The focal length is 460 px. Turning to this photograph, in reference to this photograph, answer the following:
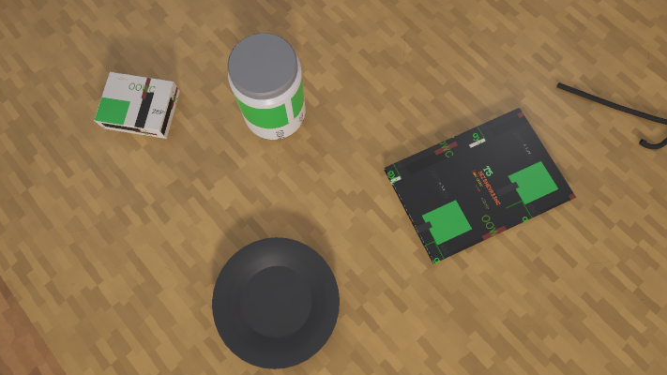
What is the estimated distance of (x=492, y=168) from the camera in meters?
0.606

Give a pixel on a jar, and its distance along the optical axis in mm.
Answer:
(267, 84), 502 mm

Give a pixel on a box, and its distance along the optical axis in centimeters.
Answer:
(137, 105), 60.3 centimeters

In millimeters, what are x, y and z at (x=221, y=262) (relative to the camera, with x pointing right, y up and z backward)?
(-143, -96, -579)

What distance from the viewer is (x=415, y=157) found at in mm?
609

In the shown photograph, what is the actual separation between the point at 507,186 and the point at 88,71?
1.975 ft

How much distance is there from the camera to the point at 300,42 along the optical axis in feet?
2.182

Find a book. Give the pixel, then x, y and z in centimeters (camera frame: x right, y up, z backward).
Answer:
[477, 185], at (18.4, 0.3, -60.0)

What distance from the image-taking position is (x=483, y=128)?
24.44 inches

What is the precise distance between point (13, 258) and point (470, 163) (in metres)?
0.606

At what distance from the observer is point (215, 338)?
1.819 feet

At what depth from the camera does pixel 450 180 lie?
601 millimetres

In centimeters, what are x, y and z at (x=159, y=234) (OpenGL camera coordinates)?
(-22.7, -6.2, -58.7)

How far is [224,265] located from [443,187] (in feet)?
0.961

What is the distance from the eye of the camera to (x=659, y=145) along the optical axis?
62.2 cm

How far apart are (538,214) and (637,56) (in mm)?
280

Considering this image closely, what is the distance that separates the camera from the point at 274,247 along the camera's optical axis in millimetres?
570
